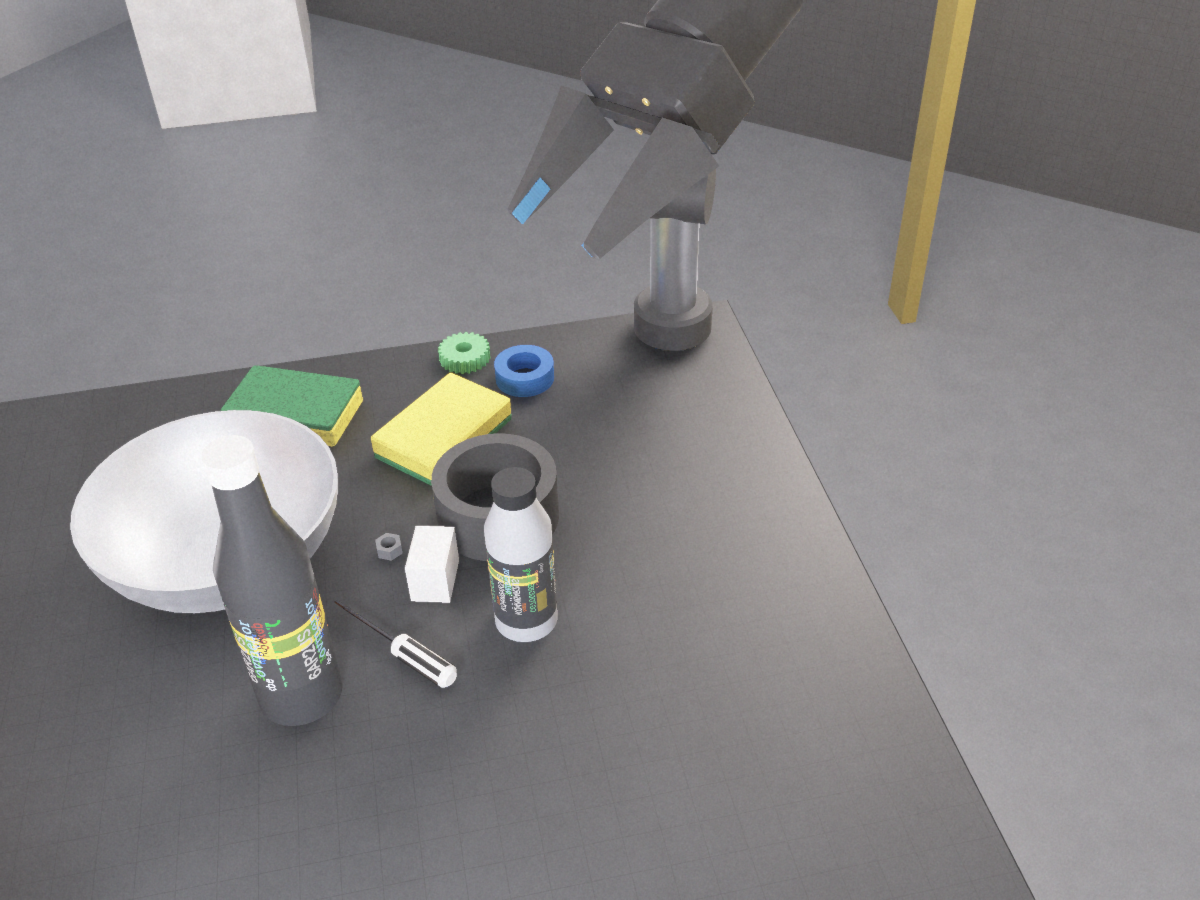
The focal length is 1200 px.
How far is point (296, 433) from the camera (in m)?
0.98
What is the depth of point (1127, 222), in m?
3.06
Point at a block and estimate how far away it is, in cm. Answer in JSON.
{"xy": [432, 564], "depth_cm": 89.9}
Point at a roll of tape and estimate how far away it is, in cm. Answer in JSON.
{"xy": [524, 380], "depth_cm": 109.7}
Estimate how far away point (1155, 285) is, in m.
2.85
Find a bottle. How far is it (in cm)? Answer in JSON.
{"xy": [520, 558], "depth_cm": 83.3}
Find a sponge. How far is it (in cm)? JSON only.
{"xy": [439, 425], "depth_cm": 104.3}
